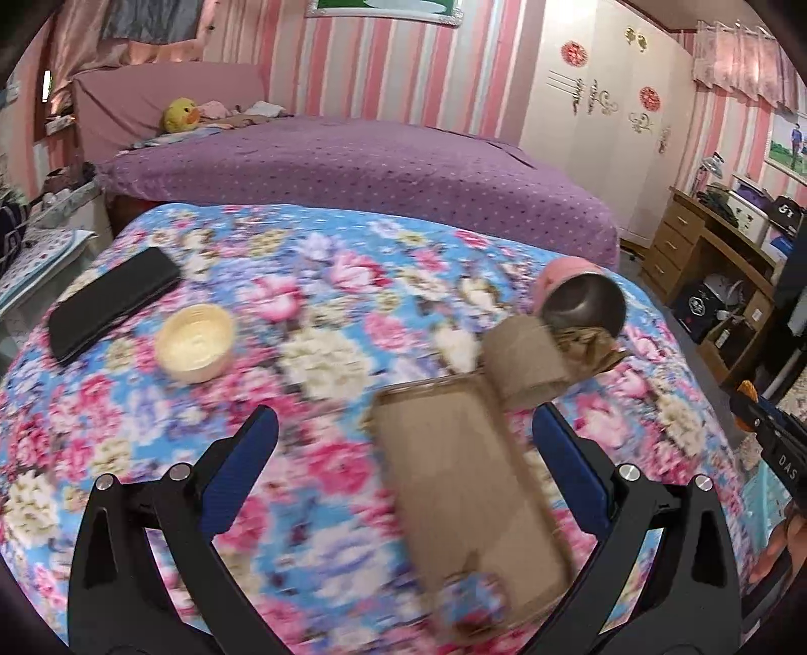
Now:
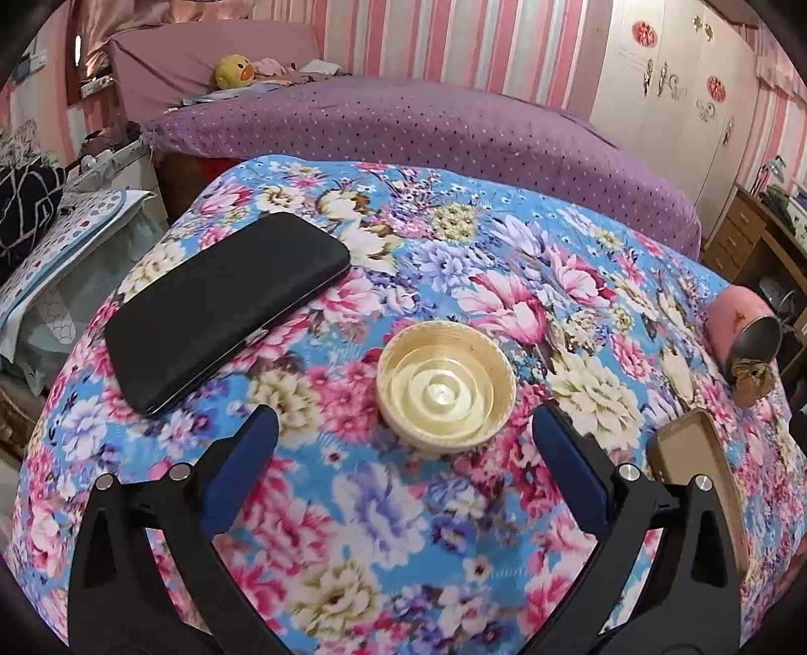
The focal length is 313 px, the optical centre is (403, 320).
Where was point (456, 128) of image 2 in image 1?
[358, 165]
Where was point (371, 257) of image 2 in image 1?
[197, 272]
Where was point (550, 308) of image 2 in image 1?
[308, 296]
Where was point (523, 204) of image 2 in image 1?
[335, 222]
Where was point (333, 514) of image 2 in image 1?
[125, 410]
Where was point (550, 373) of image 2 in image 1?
[287, 341]
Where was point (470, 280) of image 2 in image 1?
[252, 281]
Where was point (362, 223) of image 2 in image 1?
[203, 250]
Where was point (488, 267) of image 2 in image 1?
[271, 272]
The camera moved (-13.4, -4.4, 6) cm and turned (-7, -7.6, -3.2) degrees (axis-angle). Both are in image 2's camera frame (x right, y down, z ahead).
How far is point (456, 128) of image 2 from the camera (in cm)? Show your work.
Same point in image 1: (358, 165)
Lens distortion: too large to triangulate
Depth ~ 69.5 cm
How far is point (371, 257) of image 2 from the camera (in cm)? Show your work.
Same point in image 1: (197, 272)
Lens distortion: too large to triangulate
Depth ~ 19.7 cm
